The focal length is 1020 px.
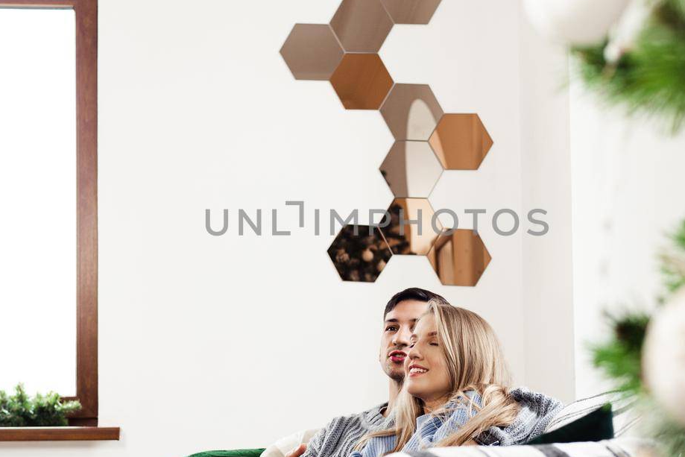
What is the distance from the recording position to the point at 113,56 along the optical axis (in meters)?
3.55

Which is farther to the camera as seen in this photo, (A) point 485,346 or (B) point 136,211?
(B) point 136,211

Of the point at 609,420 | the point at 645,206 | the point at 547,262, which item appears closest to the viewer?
the point at 609,420

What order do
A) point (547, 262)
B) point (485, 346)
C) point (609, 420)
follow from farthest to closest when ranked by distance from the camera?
1. point (547, 262)
2. point (485, 346)
3. point (609, 420)

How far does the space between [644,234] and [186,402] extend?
188 centimetres

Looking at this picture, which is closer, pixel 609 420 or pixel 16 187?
pixel 609 420

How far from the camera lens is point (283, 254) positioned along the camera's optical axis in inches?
139

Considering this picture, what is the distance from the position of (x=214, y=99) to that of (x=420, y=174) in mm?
767

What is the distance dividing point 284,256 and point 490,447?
2373 mm

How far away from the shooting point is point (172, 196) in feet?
11.5

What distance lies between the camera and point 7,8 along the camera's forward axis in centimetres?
377

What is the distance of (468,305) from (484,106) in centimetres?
71

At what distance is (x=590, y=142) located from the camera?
253cm

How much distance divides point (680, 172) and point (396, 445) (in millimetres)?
993

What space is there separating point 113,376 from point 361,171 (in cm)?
109

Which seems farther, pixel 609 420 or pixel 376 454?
pixel 376 454

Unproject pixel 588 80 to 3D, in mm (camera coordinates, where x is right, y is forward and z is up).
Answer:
(147, 603, 88)

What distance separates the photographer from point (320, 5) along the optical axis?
141 inches

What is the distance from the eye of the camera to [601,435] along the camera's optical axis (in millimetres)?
1411

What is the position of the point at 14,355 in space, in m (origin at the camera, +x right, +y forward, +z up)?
(-1.17, 3.66, -0.45)

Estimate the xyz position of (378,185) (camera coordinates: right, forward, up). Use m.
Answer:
(0.13, 3.56, 0.15)

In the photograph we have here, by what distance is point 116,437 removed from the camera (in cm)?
339

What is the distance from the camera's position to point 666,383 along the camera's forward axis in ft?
1.58
